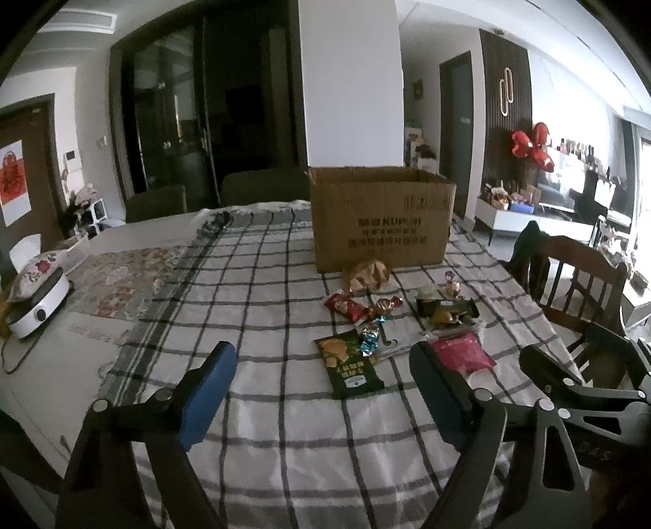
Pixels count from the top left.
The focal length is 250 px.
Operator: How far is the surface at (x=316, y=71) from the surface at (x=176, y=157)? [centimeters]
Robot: It comes to 114.8 cm.
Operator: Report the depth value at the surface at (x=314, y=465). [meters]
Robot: 0.164 m.
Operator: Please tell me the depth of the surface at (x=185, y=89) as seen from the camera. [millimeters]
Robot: The surface at (x=185, y=89) sits about 1180 mm away.
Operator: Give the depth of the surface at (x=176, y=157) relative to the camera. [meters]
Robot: It's about 1.466 m away.
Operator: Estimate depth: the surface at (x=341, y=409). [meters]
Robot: 0.212 m.
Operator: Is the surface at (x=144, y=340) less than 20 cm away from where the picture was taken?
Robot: no
